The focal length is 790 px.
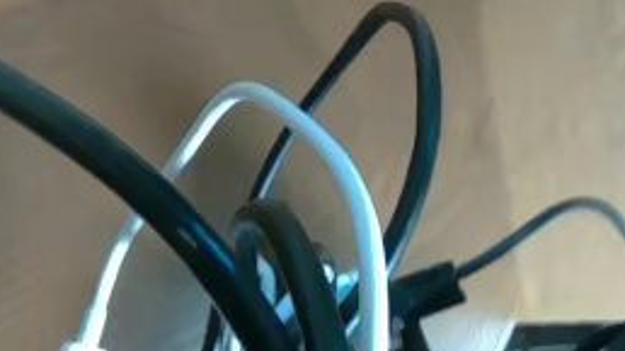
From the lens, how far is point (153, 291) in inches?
13.96

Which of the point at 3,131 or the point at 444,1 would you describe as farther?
the point at 444,1

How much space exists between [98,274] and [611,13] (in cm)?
68.1

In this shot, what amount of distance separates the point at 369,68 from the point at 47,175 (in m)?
0.330

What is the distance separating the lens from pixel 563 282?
0.946 metres

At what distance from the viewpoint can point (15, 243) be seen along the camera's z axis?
0.950ft

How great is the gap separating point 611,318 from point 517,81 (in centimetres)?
31.9

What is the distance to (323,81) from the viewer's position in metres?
0.494

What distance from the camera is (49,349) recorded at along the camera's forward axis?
29.8 cm

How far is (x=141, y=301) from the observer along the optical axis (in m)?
0.347

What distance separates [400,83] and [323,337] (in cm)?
56.8

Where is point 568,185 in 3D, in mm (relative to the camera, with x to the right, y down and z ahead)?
(299, 12, 905)

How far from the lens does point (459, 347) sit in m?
0.723

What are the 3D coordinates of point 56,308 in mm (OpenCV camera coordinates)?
(-97, 51, 304)

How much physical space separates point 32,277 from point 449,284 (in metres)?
0.171

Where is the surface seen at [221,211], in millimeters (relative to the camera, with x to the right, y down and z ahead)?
(-46, 19, 406)

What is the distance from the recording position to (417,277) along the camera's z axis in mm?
334

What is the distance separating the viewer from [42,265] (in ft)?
0.984

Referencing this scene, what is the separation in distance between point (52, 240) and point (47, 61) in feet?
0.228
